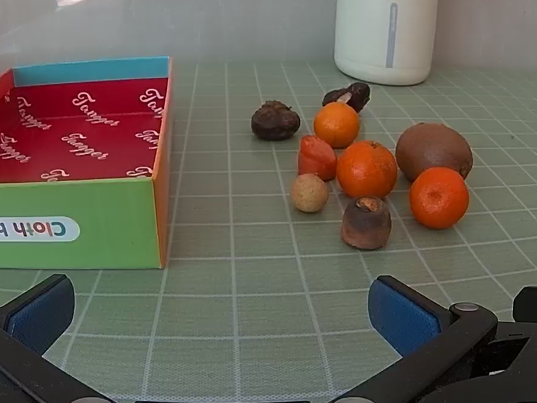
A vertical line sweeps across the photo from left to right. Which does it reach last, the dark wrinkled round fruit seen at 275,120 or the brown fuzzy kiwi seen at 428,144?
the brown fuzzy kiwi
Scanning the photo from right to left, which object comes up first: the brown fuzzy kiwi or the dark wrinkled round fruit seen at 275,120?
the brown fuzzy kiwi
